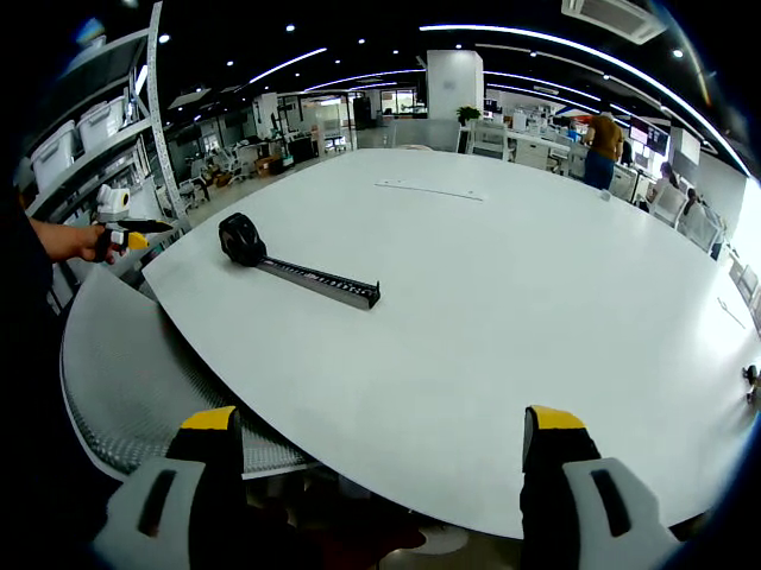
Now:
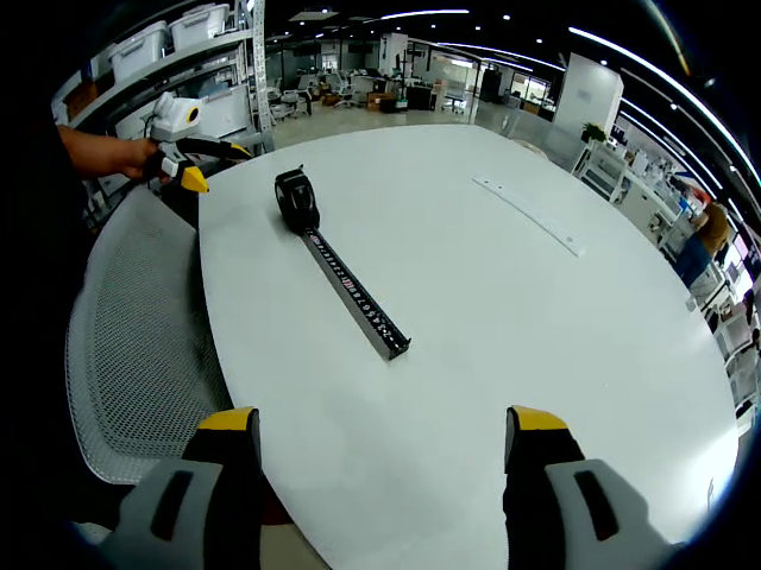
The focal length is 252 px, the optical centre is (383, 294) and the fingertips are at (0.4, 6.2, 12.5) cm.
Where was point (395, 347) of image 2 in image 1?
[369, 295]
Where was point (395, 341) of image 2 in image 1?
[367, 292]
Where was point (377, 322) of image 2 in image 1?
[346, 287]
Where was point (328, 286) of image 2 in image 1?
[294, 286]
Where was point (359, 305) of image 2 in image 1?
[327, 285]
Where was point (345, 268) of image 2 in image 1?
[303, 268]
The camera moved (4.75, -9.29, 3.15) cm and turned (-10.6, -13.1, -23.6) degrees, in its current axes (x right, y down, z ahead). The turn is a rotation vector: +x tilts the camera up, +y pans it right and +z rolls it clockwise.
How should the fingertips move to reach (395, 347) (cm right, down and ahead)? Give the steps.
Match in image 1: (369, 295)
Lens distortion: small
Without the rotation = (369, 295) rotated by (10.6, 13.1, 23.6) degrees = (436, 255)
Parallax in y = 255 - 347 = -92 px
Pixels from centre = 255 - 294 = -39 px
Depth = (focal length * move down - pixels from centre * move ahead) / parallax = (252 * (-9.29) - (-39) * 3.15) / (-92) = (-2341.08 - (-122.85)) / (-92) = -2218.23 / (-92) = 24.1 cm
Right of the camera = (x - centre x) * depth / focal length = (395 - 383) * 24.1 / 252 = 1.1 cm
Down from the camera = (y - centre y) * depth / focal length = (347 - 294) * 24.1 / 252 = 5.1 cm
Offset = (right, down, depth) - fingertips = (1.1, 5.1, 24.1) - (0.4, 6.2, 12.5) = (0.7, -1.1, 11.6) cm
Between the fingers? no
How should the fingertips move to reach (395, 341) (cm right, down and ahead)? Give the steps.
Match in image 1: (367, 292)
Lens distortion: small
Without the rotation = (367, 292) rotated by (10.6, 13.1, 23.6) degrees = (436, 251)
Parallax in y = 251 - 341 = -90 px
Pixels from centre = 251 - 294 = -43 px
Depth = (focal length * move down - pixels from centre * move ahead) / parallax = (252 * (-9.29) - (-43) * 3.15) / (-90) = (-2341.08 - (-135.45)) / (-90) = -2205.63 / (-90) = 24.5 cm
Right of the camera = (x - centre x) * depth / focal length = (395 - 383) * 24.5 / 252 = 1.2 cm
Down from the camera = (y - centre y) * depth / focal length = (341 - 294) * 24.5 / 252 = 4.6 cm
Offset = (right, down, depth) - fingertips = (1.2, 4.6, 24.5) - (0.4, 6.2, 12.5) = (0.8, -1.6, 12.0) cm
Between the fingers? no
